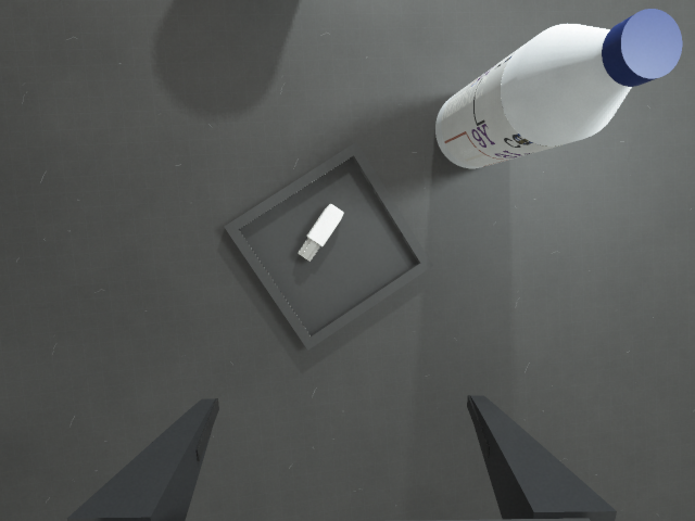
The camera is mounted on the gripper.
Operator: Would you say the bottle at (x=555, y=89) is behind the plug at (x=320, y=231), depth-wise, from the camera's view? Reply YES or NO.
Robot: NO
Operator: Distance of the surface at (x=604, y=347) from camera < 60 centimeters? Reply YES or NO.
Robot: YES
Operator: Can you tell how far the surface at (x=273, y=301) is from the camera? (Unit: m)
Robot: It's 0.405 meters away.
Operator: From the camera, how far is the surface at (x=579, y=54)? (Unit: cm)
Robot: That's 24.7 centimeters.
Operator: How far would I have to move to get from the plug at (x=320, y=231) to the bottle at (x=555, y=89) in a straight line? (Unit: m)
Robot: Approximately 0.194 meters.
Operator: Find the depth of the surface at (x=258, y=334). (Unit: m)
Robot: Somewhere near 0.405 meters.
